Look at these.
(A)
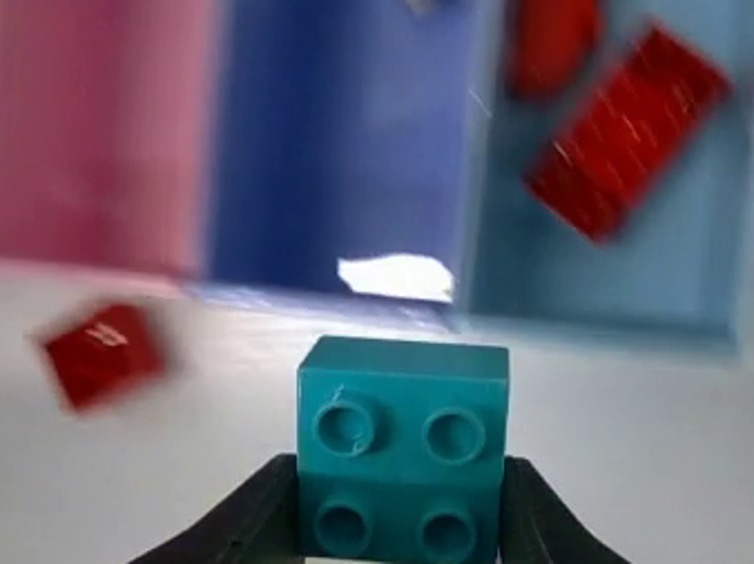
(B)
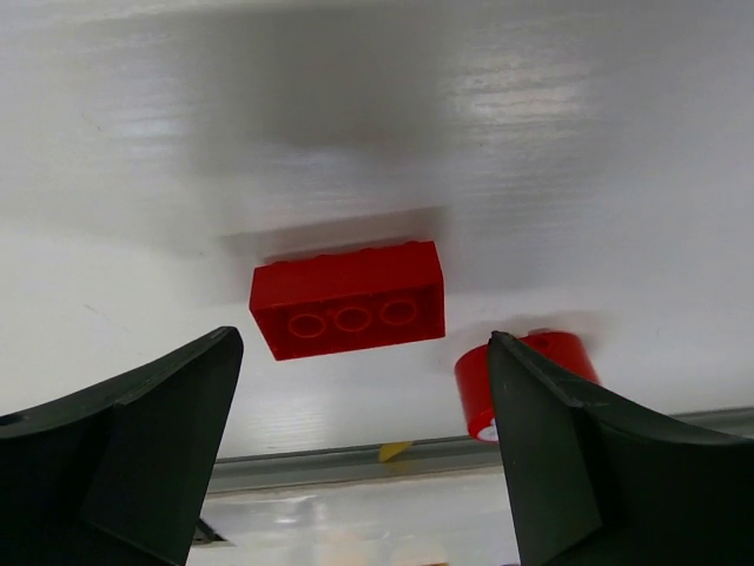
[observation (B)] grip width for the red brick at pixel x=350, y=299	0.037 m
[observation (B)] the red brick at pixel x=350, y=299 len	0.064 m
